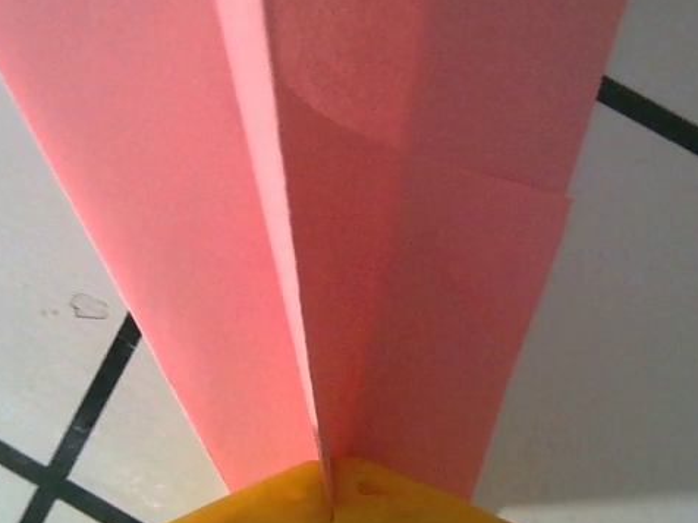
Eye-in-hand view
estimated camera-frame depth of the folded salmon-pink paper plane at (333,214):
8.9 cm
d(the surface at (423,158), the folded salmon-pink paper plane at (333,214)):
1.6 cm
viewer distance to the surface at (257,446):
9.4 cm
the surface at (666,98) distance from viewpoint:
9.2 cm
